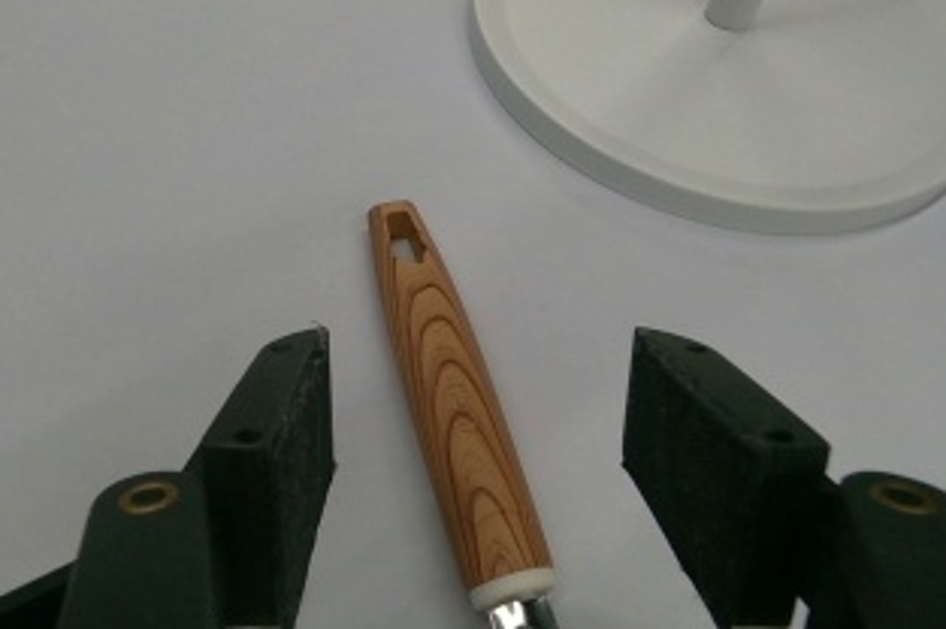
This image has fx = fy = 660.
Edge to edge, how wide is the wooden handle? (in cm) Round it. 2 cm
